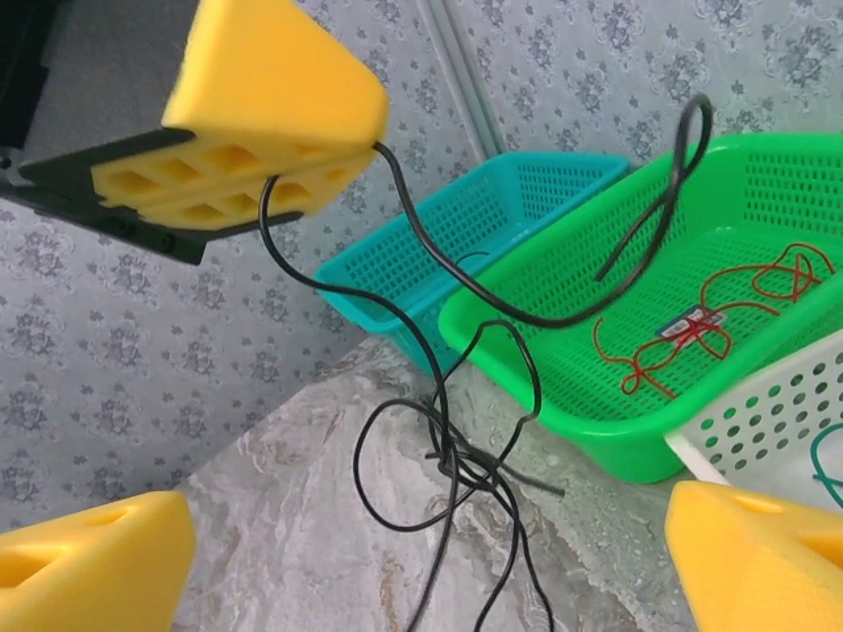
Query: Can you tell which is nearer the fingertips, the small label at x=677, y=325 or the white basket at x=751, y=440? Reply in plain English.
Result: Go with the white basket.
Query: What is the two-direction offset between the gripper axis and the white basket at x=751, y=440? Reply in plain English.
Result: Move 20.2 cm to the right and 13.2 cm down.
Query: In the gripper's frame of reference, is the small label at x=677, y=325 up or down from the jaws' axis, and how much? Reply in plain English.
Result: In the gripper's frame, the vertical correction needed to align with the small label at x=677, y=325 is 13.4 cm down.
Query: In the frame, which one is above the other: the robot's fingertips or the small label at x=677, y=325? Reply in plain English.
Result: The small label at x=677, y=325 appears above the robot's fingertips in the frame.
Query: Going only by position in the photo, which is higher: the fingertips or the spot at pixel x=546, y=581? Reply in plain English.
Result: In the photo, the fingertips appear higher than the spot at pixel x=546, y=581.
